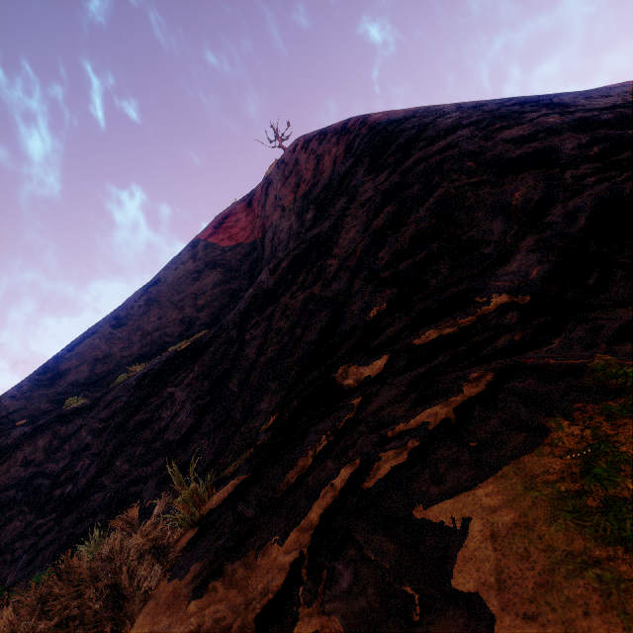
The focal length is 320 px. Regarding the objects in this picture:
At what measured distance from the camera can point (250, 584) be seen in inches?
60.1

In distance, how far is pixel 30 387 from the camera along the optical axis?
12.3m

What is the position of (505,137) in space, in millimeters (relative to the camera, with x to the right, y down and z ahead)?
(2541, -2395, 4246)

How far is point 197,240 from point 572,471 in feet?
52.0

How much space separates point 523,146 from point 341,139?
6.27 metres

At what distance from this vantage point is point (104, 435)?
762cm

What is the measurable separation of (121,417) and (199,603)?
24.7 ft

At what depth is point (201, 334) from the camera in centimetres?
981

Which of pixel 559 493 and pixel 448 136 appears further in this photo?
pixel 448 136

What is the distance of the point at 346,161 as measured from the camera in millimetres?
8102

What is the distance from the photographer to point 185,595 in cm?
178

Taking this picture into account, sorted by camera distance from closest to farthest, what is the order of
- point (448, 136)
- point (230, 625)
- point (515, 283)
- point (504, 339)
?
1. point (230, 625)
2. point (504, 339)
3. point (515, 283)
4. point (448, 136)

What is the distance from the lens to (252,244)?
12.9 metres

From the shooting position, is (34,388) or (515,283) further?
(34,388)

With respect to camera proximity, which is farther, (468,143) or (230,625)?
(468,143)

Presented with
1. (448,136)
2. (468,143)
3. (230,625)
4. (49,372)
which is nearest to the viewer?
(230,625)

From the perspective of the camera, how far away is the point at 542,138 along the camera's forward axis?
156 inches

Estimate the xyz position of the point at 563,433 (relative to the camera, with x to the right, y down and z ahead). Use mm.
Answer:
(949, 451, 1218)

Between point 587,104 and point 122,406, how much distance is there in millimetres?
10814

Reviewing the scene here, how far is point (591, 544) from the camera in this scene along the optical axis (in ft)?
2.86

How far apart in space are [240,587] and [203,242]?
574 inches

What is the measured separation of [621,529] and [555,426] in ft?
1.46

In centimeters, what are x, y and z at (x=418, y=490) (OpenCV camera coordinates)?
(45, 75, 138)
